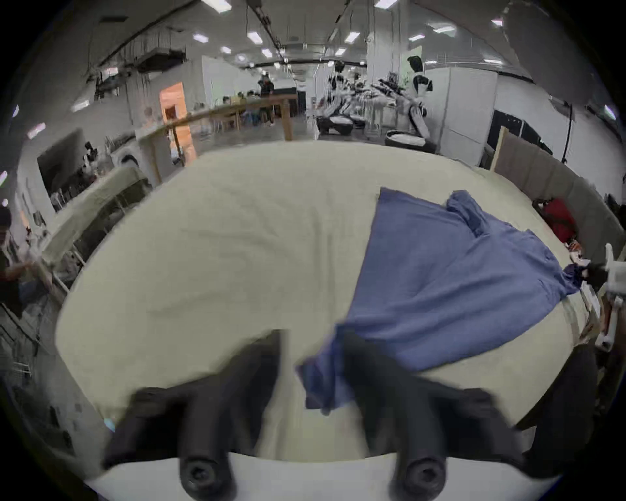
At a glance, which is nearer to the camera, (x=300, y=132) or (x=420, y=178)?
(x=420, y=178)

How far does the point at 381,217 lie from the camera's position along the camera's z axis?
0.35 m

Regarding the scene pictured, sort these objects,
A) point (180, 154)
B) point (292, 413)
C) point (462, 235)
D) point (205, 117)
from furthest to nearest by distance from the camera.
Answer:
point (180, 154)
point (205, 117)
point (462, 235)
point (292, 413)

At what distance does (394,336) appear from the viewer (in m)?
0.19

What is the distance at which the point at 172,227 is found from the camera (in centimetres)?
36.8

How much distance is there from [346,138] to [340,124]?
315mm

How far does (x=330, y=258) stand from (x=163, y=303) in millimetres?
276

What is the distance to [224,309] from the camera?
0.22m

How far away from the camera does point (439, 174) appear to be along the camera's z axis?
23.98 inches

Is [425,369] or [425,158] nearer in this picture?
[425,369]

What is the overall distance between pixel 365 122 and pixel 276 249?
4.82 metres

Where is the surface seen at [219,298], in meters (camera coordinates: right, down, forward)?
(-0.130, 0.066, 0.232)

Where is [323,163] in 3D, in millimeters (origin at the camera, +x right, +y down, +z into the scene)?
(38, -314, 614)

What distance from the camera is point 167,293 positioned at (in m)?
0.23

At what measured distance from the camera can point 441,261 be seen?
0.852ft

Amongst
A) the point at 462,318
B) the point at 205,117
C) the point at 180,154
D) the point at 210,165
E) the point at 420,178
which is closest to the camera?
the point at 462,318

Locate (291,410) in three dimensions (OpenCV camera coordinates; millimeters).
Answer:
(-22, 158, 139)

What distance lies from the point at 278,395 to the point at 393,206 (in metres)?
0.39

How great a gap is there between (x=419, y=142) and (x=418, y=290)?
2.53 m

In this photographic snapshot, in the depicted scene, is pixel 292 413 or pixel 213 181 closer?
pixel 292 413

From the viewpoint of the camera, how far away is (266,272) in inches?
10.48

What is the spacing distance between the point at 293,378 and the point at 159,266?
0.31 m

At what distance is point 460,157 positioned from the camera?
2.07 meters
